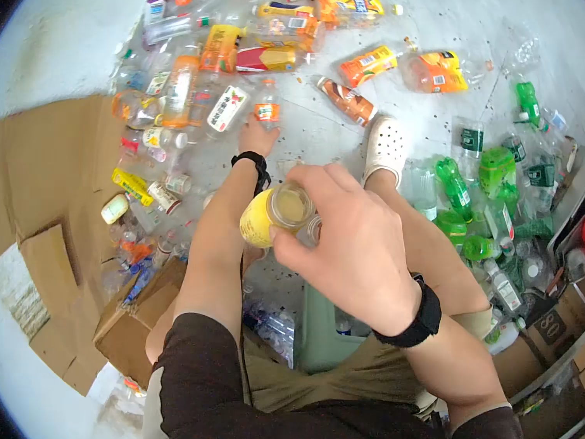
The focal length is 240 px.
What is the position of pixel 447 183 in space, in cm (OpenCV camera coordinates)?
(40.2, -9.5, 52.0)

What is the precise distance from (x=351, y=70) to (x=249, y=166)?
0.983 ft

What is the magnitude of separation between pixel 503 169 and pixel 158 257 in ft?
3.605

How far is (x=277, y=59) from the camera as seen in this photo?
1.422ft

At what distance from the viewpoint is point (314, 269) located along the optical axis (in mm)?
164

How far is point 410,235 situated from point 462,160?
346 millimetres

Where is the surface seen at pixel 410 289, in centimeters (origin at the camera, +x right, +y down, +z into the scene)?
(8.6, 5.3, 15.6)

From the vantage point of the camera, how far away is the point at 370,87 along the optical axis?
18.85 inches

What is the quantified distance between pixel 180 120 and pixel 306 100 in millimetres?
306

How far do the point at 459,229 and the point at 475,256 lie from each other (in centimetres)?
9.3

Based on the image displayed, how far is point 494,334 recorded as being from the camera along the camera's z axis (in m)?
0.521

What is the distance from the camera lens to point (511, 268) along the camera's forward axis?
19.04 inches

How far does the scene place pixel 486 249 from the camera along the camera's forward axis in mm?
482

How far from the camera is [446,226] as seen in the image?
52.1cm

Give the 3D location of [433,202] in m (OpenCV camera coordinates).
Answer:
(0.356, -0.042, 0.528)

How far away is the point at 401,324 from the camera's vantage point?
146 millimetres

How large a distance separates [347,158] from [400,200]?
194 millimetres

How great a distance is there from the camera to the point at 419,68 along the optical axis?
38.6 cm
